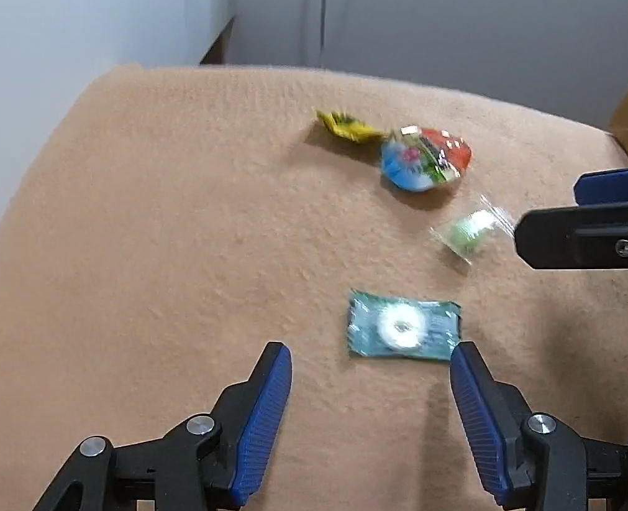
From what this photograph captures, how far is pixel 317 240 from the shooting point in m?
0.165

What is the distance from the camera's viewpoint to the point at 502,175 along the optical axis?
193mm

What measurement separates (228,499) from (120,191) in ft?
0.519

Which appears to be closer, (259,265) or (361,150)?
(259,265)

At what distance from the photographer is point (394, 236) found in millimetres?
168

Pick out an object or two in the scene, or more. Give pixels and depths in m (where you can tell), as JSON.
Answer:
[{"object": "red-blue-green pouch", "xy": [425, 156], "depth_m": 0.173}, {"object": "teal packet", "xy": [404, 326], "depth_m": 0.141}, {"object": "small clear-wrapped green candy", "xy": [470, 232]}, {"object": "yellow wrapper", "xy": [348, 127], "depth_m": 0.187}, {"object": "tan cloth", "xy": [161, 243], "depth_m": 0.161}]

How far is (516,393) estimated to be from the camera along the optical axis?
83 millimetres

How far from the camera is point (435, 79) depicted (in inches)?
24.74

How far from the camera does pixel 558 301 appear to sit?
6.02 inches

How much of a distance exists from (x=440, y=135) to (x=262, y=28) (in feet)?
1.784

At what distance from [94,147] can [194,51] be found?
326mm

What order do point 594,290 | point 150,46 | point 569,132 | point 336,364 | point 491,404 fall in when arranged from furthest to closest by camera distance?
point 150,46
point 569,132
point 594,290
point 336,364
point 491,404

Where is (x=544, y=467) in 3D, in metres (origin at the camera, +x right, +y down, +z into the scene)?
(0.043, 0.042, 0.056)

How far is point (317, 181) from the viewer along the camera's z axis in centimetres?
18.3

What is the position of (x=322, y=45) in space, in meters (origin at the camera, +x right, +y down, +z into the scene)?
(0.004, -0.368, 0.600)

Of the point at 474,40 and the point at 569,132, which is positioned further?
the point at 474,40

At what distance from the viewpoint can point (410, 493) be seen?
11.1 cm

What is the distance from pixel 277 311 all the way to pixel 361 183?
0.252 ft
